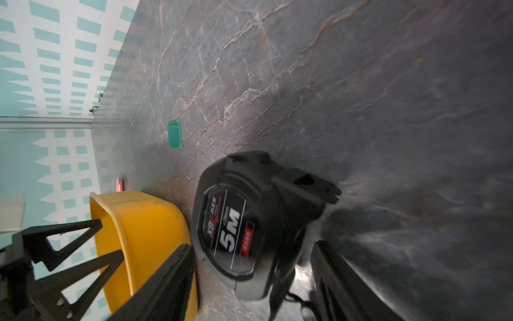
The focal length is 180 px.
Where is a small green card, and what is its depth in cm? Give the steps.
Location: (174, 134)
Endpoints: (172, 120), (175, 148)
Apparent size = √((175 − 172)² + (148 − 120)²) = 28 px
True size ≈ 3.1 cm
Distance = focal length × true size ÷ apparent size = 180 × 3.1 ÷ 28 = 19.9 cm
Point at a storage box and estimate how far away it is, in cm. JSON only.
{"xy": [144, 222], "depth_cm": 18.2}
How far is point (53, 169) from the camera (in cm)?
63.0
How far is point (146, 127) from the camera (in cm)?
27.5
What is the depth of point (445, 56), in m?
0.065
